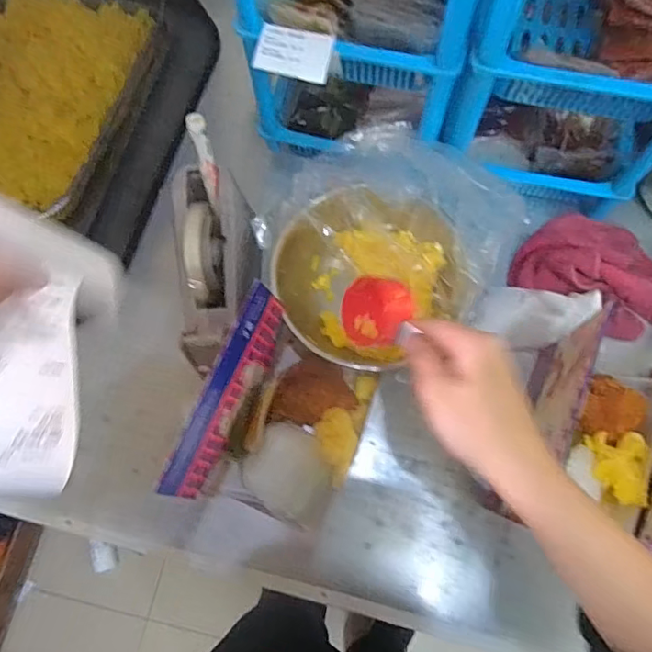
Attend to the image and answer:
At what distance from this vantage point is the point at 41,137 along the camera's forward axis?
583mm

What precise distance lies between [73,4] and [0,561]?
3.564ft

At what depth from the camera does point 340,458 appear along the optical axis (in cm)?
48.8

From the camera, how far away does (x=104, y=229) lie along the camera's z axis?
606mm

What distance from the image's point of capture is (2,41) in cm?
62.2

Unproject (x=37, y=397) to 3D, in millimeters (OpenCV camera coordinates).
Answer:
(-134, 33, 240)

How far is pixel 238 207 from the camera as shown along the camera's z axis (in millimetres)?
519

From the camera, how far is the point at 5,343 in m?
0.232

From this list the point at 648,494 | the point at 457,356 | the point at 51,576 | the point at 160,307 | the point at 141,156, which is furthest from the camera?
the point at 51,576

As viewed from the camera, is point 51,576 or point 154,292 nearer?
point 154,292

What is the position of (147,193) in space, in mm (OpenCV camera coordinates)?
(-227, -169, 657)

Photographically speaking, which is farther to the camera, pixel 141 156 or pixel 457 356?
pixel 141 156

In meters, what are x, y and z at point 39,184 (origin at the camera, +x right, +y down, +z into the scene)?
(-0.328, -0.162, 0.592)

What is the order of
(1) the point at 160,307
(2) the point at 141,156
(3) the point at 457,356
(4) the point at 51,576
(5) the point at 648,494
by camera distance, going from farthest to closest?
(4) the point at 51,576, (2) the point at 141,156, (1) the point at 160,307, (5) the point at 648,494, (3) the point at 457,356

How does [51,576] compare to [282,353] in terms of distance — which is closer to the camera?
[282,353]

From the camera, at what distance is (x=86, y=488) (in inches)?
20.56

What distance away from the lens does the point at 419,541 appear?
501 millimetres

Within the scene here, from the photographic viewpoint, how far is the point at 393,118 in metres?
0.552

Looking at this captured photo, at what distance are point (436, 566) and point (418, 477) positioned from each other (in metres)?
0.082

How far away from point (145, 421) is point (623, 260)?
0.521 m

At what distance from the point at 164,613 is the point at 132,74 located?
1.120 m

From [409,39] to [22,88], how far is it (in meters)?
0.458

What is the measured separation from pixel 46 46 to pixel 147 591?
1124 millimetres
